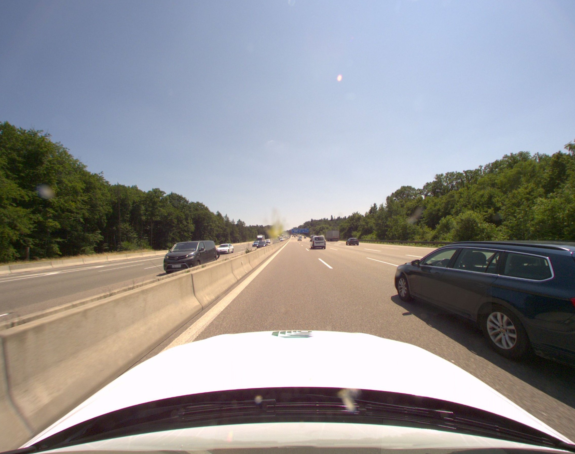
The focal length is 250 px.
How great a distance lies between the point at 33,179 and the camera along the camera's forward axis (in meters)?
47.0

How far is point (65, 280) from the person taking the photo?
49.3 feet

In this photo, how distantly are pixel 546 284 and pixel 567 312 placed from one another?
375 millimetres

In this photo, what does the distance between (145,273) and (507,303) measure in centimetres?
1736

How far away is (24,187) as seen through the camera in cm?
4697

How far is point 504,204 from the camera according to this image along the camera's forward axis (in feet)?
144

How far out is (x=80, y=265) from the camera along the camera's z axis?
29.5 meters

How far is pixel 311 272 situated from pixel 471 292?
760 centimetres

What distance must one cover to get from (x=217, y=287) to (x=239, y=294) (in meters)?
0.66

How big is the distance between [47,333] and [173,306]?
2.26 metres

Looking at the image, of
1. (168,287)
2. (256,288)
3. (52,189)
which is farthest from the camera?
(52,189)

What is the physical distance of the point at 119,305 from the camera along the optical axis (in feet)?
10.2

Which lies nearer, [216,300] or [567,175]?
[216,300]

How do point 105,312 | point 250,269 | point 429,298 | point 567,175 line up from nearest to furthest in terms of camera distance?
point 105,312 < point 429,298 < point 250,269 < point 567,175

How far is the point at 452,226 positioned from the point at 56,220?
2988 inches

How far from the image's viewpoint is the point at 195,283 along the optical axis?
18.1 feet

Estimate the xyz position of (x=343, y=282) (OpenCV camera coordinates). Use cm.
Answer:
(189, 187, 824)

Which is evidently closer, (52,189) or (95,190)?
(52,189)

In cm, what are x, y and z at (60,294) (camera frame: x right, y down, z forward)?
(-888, 264, 960)

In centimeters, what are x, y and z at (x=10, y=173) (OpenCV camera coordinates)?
(-5004, -954, 4536)

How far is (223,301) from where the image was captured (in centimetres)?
603

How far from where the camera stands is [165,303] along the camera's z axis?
4.23 m

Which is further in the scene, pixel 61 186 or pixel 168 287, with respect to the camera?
pixel 61 186
